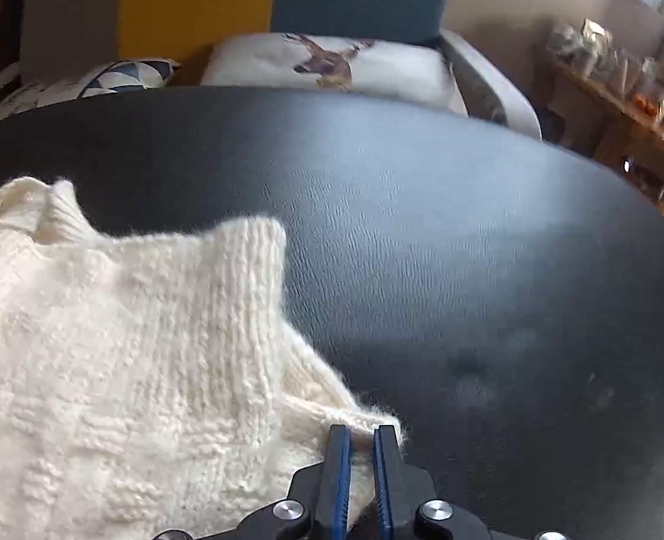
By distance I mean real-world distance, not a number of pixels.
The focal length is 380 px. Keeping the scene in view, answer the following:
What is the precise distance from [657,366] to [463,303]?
15.1 centimetres

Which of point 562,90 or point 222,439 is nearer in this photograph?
point 222,439

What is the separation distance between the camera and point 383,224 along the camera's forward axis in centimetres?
23.3

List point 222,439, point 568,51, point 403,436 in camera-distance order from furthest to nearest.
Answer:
point 568,51
point 403,436
point 222,439

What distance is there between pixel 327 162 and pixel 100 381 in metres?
0.21

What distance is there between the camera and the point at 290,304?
0.18 m

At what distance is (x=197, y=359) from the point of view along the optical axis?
13.5 cm

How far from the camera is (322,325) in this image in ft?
0.59

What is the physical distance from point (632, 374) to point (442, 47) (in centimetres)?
80.6

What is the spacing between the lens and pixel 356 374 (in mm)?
162

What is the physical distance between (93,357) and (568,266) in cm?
28.4

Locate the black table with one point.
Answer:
[492, 248]

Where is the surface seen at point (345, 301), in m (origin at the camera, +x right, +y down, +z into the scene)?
(0.007, 0.016, 0.190)

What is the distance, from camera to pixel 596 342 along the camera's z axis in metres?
0.18

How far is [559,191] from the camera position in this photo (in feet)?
0.99

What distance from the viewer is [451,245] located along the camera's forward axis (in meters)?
0.23

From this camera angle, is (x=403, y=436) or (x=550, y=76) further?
(x=550, y=76)

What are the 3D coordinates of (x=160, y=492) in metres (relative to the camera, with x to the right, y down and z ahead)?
(-0.060, 0.071, 0.101)
